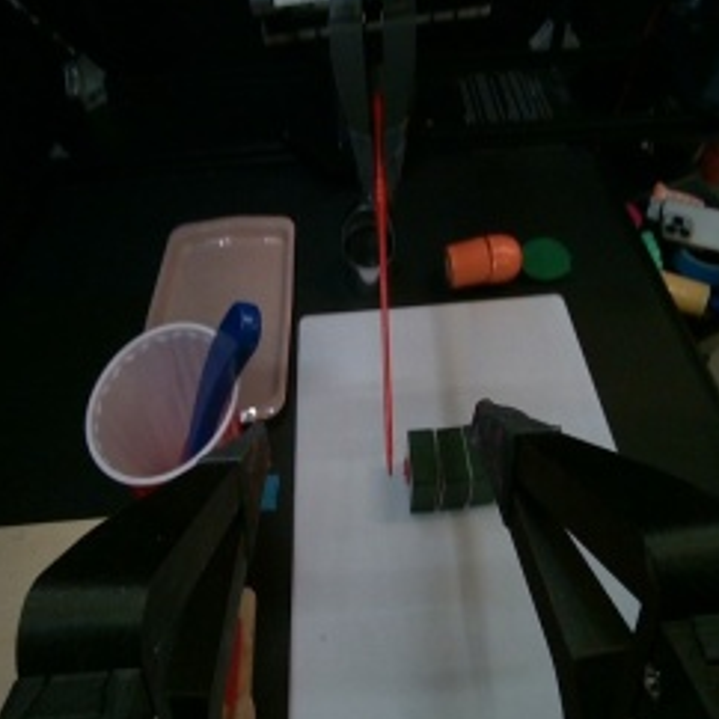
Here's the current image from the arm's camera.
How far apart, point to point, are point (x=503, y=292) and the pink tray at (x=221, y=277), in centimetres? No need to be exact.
About 31 centimetres.
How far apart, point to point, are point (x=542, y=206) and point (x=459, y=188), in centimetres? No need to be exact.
About 10 centimetres.
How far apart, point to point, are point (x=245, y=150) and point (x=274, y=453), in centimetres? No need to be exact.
About 36 centimetres.
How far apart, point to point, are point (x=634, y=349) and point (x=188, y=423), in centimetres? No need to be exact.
About 41 centimetres.
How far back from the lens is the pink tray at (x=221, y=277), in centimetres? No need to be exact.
About 52 centimetres.
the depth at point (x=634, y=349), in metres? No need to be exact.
About 0.43 metres.
